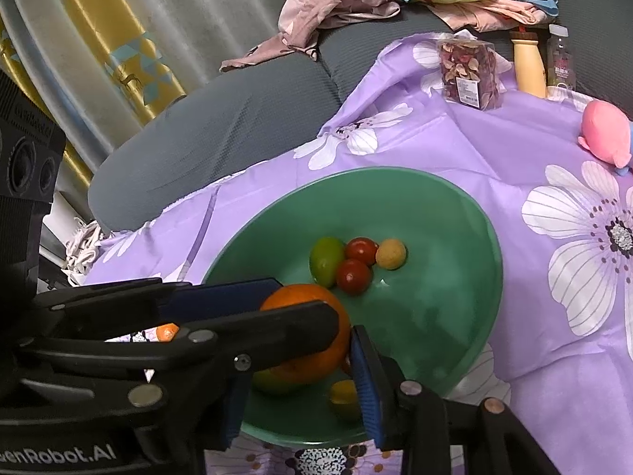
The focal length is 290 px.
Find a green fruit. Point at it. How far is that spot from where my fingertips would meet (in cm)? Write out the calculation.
Where the fingertips would meet: at (307, 340), depth ~ 12.9 cm
Green fruit: at (327, 253), depth ~ 25.0 cm
Ahead = object depth - fingertip depth = 25.0 - 12.9 = 12.1 cm
Right of the fingertips ~ 1.9 cm
Down from the fingertips ~ -4.3 cm
Total distance = sqrt(ahead**2 + right**2 + down**2) = sqrt(12.1**2 + 1.9**2 + (-4.3)**2) = 13.0 cm
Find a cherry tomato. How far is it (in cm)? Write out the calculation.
Position in the image: (354, 274)
Edges: (337, 269), (368, 285)
Span in the image = sqrt((368 - 337)**2 + (285 - 269)**2) = 35 px
Actual span ~ 2.9 cm
Distance = focal length * actual span / span in the image = 290 * 2.9 / 35 = 24.0 cm
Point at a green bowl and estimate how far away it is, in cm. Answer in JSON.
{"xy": [429, 315], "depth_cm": 19.8}
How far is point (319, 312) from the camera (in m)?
0.094
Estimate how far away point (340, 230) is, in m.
0.264
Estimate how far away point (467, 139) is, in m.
0.291
